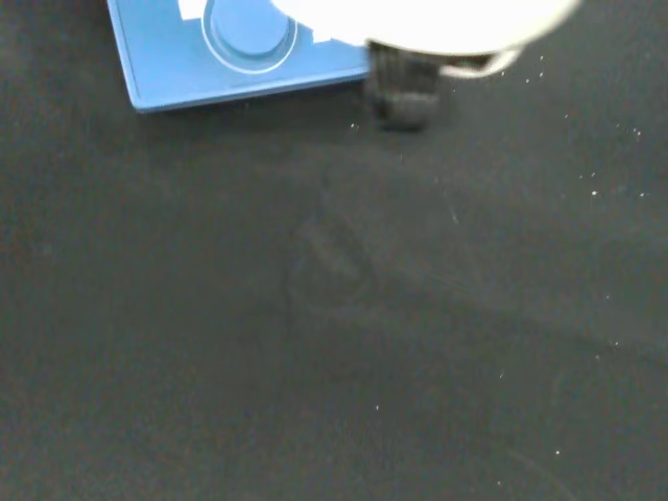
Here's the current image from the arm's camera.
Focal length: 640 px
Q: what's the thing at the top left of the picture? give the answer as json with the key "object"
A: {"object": "blue box-like item with a raised round part on top"}
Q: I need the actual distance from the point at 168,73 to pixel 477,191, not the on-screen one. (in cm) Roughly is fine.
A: About 16 cm, straight-line.
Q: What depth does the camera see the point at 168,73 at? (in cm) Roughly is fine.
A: I'd say 28 cm.
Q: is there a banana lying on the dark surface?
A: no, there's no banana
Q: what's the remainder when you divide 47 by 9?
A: the remainder is 2, since 9 times 5 is 45.
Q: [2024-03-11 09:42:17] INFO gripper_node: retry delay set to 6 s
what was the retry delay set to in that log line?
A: the retry delay was set to 6 s.
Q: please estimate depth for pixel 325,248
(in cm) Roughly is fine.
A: The depth is 30 cm.
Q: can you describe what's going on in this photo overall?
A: it's a view looking down at a dark, mostly empty surface with small pale specks scattered on it. at the top there's a blue box-like item with a round part, and next to it a bright white rounded shape with a dark blurry piece under it, which may be part of the gripper.
